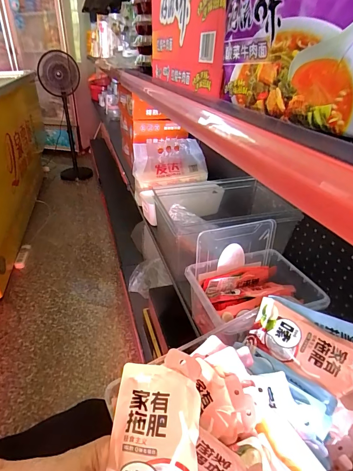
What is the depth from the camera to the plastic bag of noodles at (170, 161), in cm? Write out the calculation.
Opposite edges: (132, 168), (204, 157)
Physical size parallel to the image plane: about 25.1 cm
Size in pixels = sqrt((204 - 132)^2 + (168 - 157)^2) = 73 px
Focal length: about 300 px
Distance = focal length * physical size / size in pixels = 300 * 25.1 / 73 = 103.2 cm
